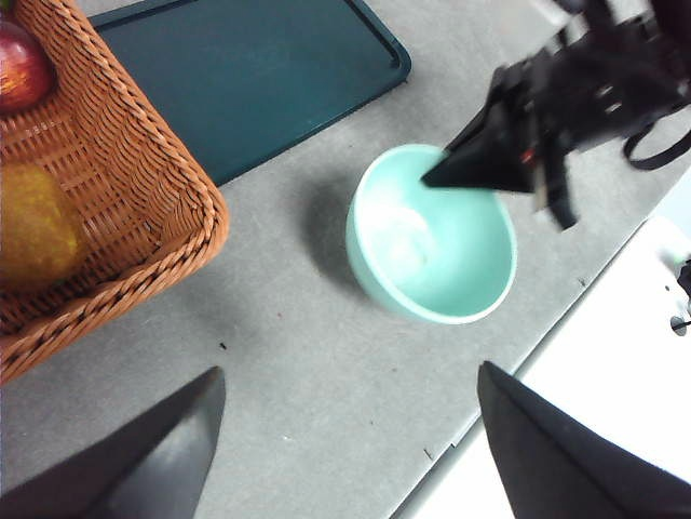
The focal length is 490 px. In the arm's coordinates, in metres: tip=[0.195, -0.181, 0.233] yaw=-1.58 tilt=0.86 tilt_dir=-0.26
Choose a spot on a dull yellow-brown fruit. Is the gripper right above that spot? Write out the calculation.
Dull yellow-brown fruit: pixel (32, 229)
Where the gripper would land: (260, 457)
Gap right in the image: about -0.137 m
Gap up in the image: about 0.105 m
Image right, in the arm's axes = (cos(yaw), sin(yaw)) = (cos(-1.58), sin(-1.58)) = (-0.009, -1.000)
Image up, in the arm's axes = (-sin(yaw), cos(yaw)) = (1.000, -0.009)
Move = gap right * image right + gap up * image up = -0.137 * (-0.009, -1.000) + 0.105 * (1.000, -0.009) = (0.106, 0.136) m
Goal = tip + move = (0.195, -0.181) + (0.106, 0.136) = (0.301, -0.045) m
Length of the move = sqrt(0.106^2 + 0.136^2) = 0.172 m
Lined up (within 0.02 m)? 0.172 >= 0.02, so no
